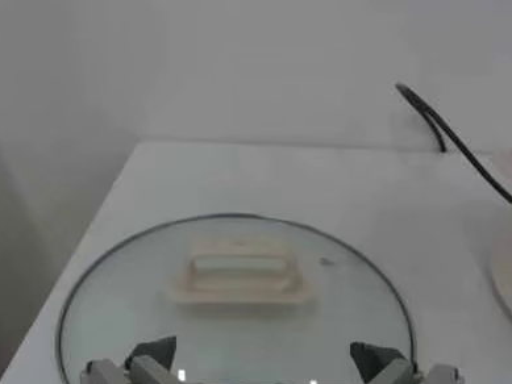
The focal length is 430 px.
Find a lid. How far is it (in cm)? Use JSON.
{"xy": [246, 343], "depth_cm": 32.9}
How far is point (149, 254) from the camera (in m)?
0.407
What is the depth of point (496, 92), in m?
0.587
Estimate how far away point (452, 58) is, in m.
0.562
